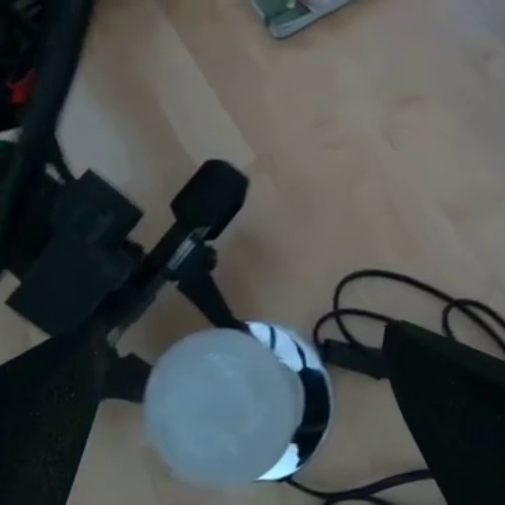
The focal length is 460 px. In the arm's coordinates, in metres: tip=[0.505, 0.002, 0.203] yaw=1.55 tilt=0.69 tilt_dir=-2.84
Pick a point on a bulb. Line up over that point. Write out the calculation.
Bulb: at (222, 400)
Where the gripper would land: (299, 369)
Offset right in the picture ≈ -0.021 m
Offset up in the picture ≈ -0.016 m
Picture right, in the arm's axes = (cos(yaw), sin(yaw)) = (cos(1.55), sin(1.55)) = (0.021, 1.000)
Picture up, in the arm's axes = (-sin(yaw), cos(yaw)) = (-1.000, 0.021)
Move = offset right * picture right + offset up * picture up = -0.021 * (0.021, 1.000) + (-0.016) * (-1.000, 0.021) = (0.016, -0.021) m
Target = tip + move = (0.505, 0.002) + (0.016, -0.021) = (0.521, -0.019) m
Length of the move = sqrt(0.016^2 + (-0.021)^2) = 0.026 m
Already lined up (within 0.02 m)? 0.026 >= 0.02, so no
